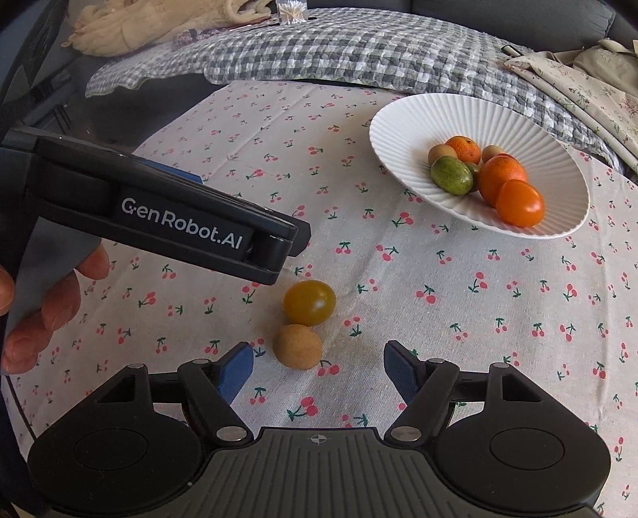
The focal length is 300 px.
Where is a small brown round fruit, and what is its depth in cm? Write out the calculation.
Position in the image: (298, 346)
Opposite edges: (274, 342), (322, 351)
Apparent size = √((322 - 274)² + (351 - 342)²) = 49 px
Physical size ≈ 2.8 cm
Distance = focal length × physical size / apparent size = 300 × 2.8 / 49 = 17.1 cm
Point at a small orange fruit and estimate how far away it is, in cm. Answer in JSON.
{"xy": [499, 169], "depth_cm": 18.3}
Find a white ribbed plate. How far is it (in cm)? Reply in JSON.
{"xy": [415, 123], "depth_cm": 26.3}
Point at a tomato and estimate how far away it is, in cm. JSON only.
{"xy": [519, 202], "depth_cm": 16.3}
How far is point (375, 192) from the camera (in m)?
0.25
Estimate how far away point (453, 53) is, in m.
0.33
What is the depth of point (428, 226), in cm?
22.5
